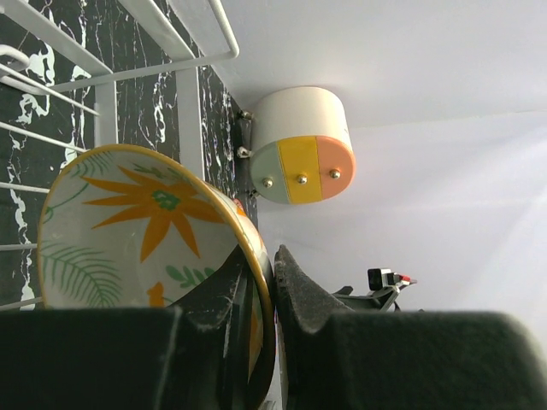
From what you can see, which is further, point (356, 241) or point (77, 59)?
point (356, 241)

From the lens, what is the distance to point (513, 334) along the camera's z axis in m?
0.032

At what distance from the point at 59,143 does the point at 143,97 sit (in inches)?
5.69

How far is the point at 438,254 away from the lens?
879mm

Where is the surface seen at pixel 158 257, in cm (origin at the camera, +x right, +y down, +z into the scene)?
(-5.6, 2.6, 17.3)

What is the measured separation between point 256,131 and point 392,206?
43.8cm

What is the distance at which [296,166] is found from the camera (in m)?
0.732

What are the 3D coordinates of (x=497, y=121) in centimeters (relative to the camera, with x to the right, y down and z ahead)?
(62.9, -23.4, 90.6)

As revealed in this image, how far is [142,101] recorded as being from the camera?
1.161ft

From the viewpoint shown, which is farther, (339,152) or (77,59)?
(339,152)

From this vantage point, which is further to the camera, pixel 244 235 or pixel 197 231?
pixel 197 231

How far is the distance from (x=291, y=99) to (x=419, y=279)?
1.868ft

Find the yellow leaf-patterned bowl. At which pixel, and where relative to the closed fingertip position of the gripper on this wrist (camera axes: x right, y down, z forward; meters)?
(145, 231), offset (-0.061, -0.007, 0.022)

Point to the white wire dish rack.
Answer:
(190, 102)

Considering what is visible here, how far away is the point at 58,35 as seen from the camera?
0.552 feet

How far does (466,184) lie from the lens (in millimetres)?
893

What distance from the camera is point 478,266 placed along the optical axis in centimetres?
85.3

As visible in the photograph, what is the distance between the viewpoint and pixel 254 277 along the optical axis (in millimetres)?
109

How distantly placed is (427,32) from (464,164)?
17.79 inches
